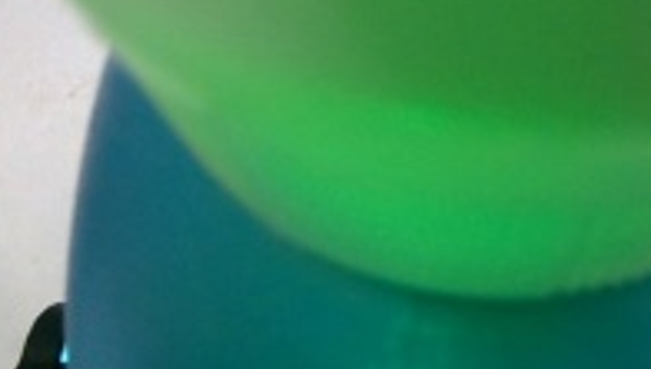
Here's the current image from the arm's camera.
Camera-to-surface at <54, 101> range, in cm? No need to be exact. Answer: ~26 cm
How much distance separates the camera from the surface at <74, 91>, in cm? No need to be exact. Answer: ~26 cm
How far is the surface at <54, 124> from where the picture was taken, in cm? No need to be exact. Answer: ~25 cm
